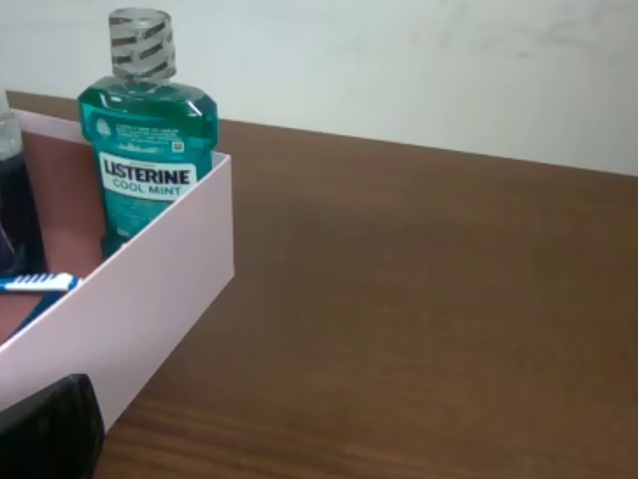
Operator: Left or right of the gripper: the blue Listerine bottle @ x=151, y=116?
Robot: Left.
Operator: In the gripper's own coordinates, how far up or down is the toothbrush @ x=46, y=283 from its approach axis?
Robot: 0.120 meters down.
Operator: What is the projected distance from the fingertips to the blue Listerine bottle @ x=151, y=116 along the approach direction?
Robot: 0.227 meters.
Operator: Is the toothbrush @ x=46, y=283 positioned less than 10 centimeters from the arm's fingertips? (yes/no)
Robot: No.
